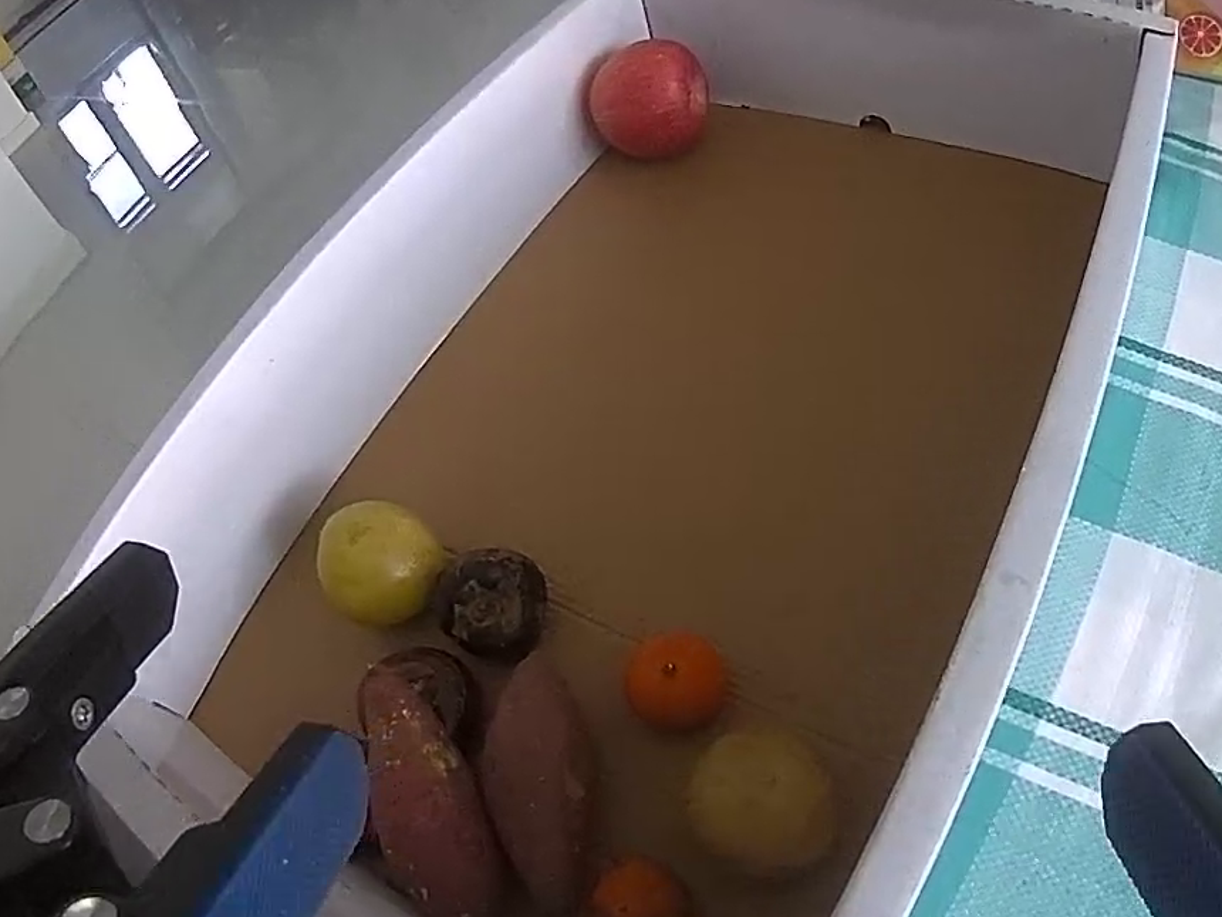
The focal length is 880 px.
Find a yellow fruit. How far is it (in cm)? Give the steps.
Pixel: (759, 799)
Endpoints: (687, 801), (833, 801)
Span in pixels = 833 − 687 = 146 px
Actual span ≈ 4.5 cm
Depth = focal length × actual span ÷ span in pixels = 880 × 4.5 ÷ 146 = 27.1 cm
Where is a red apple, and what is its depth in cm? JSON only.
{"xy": [648, 93], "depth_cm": 42.8}
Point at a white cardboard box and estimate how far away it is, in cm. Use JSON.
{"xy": [988, 67], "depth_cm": 39.3}
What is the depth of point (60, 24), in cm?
305.5
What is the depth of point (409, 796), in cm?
25.4
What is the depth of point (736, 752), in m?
0.259
